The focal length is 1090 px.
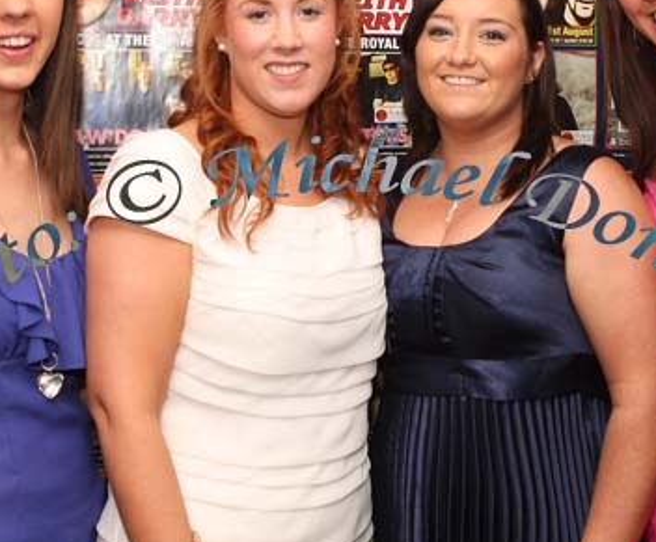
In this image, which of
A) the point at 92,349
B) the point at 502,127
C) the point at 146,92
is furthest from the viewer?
the point at 146,92

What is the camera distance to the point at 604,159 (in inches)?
63.8

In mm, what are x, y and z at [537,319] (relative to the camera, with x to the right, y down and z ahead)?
(305, 70, 1587)

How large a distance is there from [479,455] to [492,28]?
0.65 m

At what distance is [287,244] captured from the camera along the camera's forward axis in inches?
59.2

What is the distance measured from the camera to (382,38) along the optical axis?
2.31m

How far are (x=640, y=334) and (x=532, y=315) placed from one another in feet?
0.50

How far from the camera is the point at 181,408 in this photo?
4.89 feet

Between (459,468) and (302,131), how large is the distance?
0.57m

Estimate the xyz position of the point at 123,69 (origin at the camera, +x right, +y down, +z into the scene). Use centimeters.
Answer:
(-41, -41, 222)

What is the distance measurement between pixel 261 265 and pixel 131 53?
912 mm

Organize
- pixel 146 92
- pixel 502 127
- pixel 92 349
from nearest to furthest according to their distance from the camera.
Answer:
pixel 92 349 < pixel 502 127 < pixel 146 92

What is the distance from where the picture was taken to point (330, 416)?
154 cm

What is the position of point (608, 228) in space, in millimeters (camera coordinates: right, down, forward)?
(399, -61, 1549)

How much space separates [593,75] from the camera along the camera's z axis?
2420mm

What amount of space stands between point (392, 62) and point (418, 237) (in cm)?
73

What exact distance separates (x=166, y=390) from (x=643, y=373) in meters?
0.67

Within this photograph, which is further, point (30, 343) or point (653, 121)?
point (653, 121)

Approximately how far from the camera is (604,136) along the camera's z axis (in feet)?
7.95

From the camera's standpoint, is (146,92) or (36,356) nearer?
(36,356)

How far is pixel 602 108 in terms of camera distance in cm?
242

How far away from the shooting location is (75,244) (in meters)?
1.59

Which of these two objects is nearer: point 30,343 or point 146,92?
point 30,343
